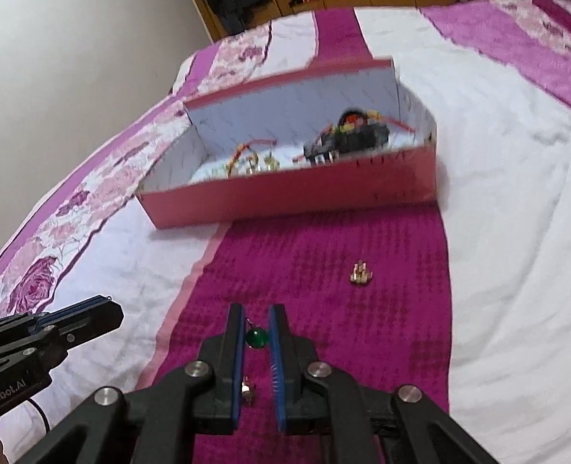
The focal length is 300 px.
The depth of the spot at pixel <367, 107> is 32.1cm.
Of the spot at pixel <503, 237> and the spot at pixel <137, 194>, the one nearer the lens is the spot at pixel <503, 237>.
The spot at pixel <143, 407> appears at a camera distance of 6.0cm.
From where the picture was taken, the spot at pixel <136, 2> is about 176.1cm away.
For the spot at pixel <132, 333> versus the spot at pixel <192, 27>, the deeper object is the spot at pixel <192, 27>.
